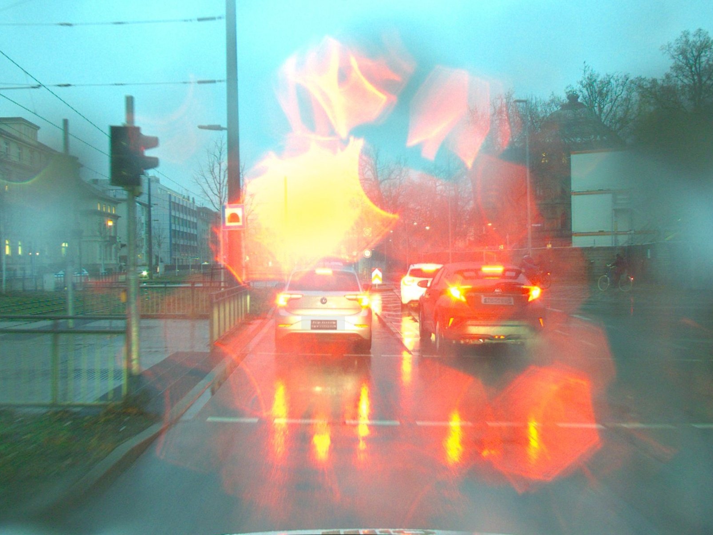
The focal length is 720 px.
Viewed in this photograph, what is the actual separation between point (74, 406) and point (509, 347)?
6.72m

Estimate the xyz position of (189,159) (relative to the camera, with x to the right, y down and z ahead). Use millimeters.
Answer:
(-4097, -2509, 17489)

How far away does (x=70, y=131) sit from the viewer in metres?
16.3

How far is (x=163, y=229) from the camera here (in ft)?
57.4

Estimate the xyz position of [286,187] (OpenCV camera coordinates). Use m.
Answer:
(-1.75, -1.90, 17.90)

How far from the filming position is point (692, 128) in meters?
71.6

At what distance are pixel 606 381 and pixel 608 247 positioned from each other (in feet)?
121

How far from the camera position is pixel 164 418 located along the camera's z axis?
22.5 ft

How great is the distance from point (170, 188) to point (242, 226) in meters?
1.94

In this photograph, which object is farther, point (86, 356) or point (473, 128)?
point (473, 128)

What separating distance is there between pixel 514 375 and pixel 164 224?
32.1 feet

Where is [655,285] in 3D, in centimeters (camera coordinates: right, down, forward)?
(1468, 85, 3566)

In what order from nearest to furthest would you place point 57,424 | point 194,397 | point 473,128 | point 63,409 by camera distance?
point 57,424 → point 63,409 → point 194,397 → point 473,128

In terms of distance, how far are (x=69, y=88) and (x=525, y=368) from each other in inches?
512

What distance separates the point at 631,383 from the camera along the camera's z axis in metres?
9.43

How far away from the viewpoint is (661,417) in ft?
25.1

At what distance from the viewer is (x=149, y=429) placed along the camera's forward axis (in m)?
6.34

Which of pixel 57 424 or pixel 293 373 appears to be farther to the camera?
pixel 293 373

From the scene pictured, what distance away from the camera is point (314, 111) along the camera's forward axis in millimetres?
17702

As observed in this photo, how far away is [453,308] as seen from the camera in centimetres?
1143

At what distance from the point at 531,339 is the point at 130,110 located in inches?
262

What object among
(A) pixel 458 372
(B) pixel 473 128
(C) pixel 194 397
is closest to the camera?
(C) pixel 194 397

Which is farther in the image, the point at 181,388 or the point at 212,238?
the point at 212,238
